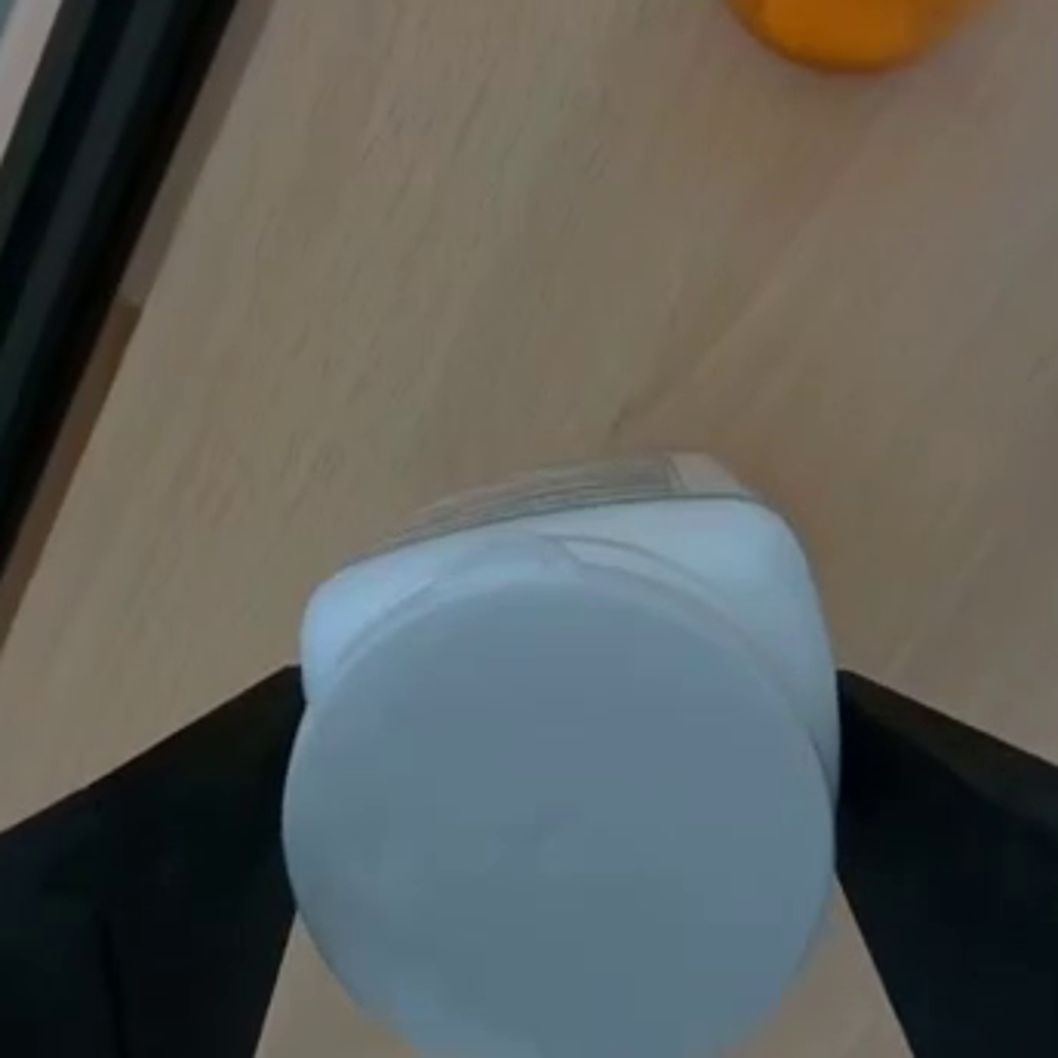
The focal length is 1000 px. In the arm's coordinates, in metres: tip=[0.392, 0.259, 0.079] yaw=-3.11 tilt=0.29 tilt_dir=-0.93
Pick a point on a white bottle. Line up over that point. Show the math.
White bottle: pixel (564, 773)
Where the gripper would land: (584, 724)
Offset right in the picture: about 0.002 m
Offset up in the picture: about 0.008 m, after correcting for the viewing angle (in raw pixels, the point is below the landing spot)
Picture right, in the arm's axes = (cos(yaw), sin(yaw)) = (cos(-3.11), sin(-3.11)) = (-1.000, -0.032)
Picture up, in the arm's axes = (-sin(yaw), cos(yaw)) = (0.032, -1.000)
Move = offset right * picture right + offset up * picture up = 0.002 * (-1.000, -0.032) + 0.008 * (0.032, -1.000) = (-0.002, -0.008) m
Target = tip + move = (0.392, 0.259) + (-0.002, -0.008) = (0.390, 0.251) m
Distance to move = sqrt((-0.002)^2 + (-0.008)^2) = 0.008 m
Lined up before moving (within 0.02 m)? 0.008 < 0.02, so yes
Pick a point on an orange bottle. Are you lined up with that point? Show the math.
Orange bottle: pixel (859, 35)
Where the gripper would land: (584, 724)
Offset right in the picture: about 0.032 m
Offset up in the picture: about 0.082 m
Picture right, in the arm's axes = (cos(yaw), sin(yaw)) = (cos(-3.11), sin(-3.11)) = (-1.000, -0.032)
Picture up, in the arm's axes = (-sin(yaw), cos(yaw)) = (0.032, -1.000)
Move = offset right * picture right + offset up * picture up = 0.032 * (-1.000, -0.032) + 0.082 * (0.032, -1.000) = (-0.029, -0.083) m
Target = tip + move = (0.392, 0.259) + (-0.029, -0.083) = (0.363, 0.176) m
Distance to move = sqrt((-0.029)^2 + (-0.083)^2) = 0.088 m
Lined up (within 0.02 m)? 0.088 >= 0.02, so no
